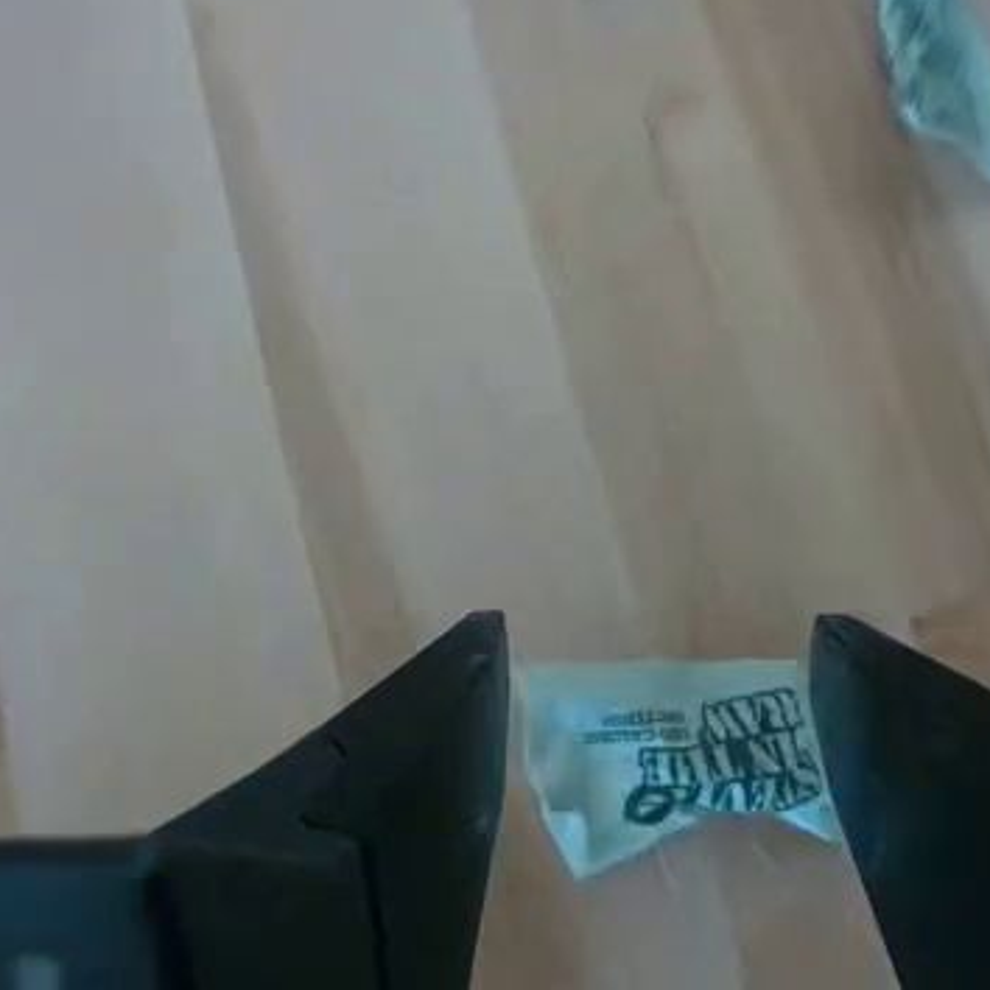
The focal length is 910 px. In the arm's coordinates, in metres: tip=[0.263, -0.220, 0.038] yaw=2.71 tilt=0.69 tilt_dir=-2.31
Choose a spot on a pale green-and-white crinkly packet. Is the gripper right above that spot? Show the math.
Pale green-and-white crinkly packet: at (669, 742)
Spot straight below the gripper: (609, 675)
Gap right in the picture ≈ 0.009 m
Gap up in the picture ≈ -0.009 m
Picture right, in the arm's axes = (cos(yaw), sin(yaw)) = (cos(2.71), sin(2.71)) = (-0.908, 0.418)
Picture up, in the arm's axes = (-sin(yaw), cos(yaw)) = (-0.418, -0.908)
Move = gap right * picture right + gap up * picture up = 0.009 * (-0.908, 0.418) + (-0.009) * (-0.418, -0.908) = (-0.004, 0.012) m
Target = tip + move = (0.263, -0.220) + (-0.004, 0.012) = (0.259, -0.208) m
Distance to move = sqrt((-0.004)^2 + 0.012^2) = 0.013 m
Lined up (within 0.02 m)? 0.013 < 0.02, so yes
